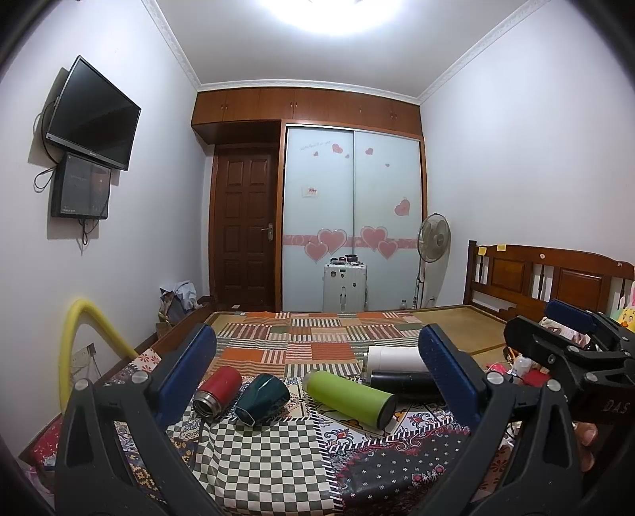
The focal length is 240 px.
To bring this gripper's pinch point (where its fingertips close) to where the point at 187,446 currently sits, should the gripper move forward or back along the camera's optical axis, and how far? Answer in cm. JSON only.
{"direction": "forward", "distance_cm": 10.9}

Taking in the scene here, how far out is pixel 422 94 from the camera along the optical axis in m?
2.158

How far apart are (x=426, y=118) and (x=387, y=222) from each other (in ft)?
4.285

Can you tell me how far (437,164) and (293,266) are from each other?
5.895 feet

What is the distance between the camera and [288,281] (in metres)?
2.378

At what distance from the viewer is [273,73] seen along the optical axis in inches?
77.94

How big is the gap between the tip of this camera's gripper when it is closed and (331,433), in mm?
319

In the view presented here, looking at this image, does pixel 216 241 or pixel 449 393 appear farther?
pixel 216 241

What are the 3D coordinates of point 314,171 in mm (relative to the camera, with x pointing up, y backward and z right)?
(834, -2327, -36)

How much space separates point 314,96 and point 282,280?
78.05 inches

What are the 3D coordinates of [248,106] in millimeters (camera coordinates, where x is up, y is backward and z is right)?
(1575, -2149, -732)

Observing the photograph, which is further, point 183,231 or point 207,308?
point 183,231

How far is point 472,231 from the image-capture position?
1697mm

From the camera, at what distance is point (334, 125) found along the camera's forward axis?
225.8cm

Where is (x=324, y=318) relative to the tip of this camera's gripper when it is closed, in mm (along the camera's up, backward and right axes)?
(-351, -1330, 41)

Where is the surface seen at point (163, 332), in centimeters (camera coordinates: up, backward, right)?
(-60.9, -158.0, -122.0)

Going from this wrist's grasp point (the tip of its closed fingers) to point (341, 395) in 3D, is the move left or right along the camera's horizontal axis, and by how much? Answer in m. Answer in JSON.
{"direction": "right", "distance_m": 0.040}

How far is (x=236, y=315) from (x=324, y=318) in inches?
21.88

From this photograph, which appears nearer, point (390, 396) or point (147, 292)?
point (390, 396)

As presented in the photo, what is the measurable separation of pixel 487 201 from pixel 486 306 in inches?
30.89

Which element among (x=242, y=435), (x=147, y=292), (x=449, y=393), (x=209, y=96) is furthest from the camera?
(x=209, y=96)

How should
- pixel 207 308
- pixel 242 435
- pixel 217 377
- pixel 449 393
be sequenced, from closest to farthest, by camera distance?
pixel 449 393
pixel 242 435
pixel 217 377
pixel 207 308

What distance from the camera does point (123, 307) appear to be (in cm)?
119.6

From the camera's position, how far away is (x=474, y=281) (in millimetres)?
1617

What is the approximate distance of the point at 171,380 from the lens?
0.225 ft

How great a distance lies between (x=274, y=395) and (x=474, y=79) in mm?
2390

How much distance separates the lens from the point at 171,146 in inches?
70.01
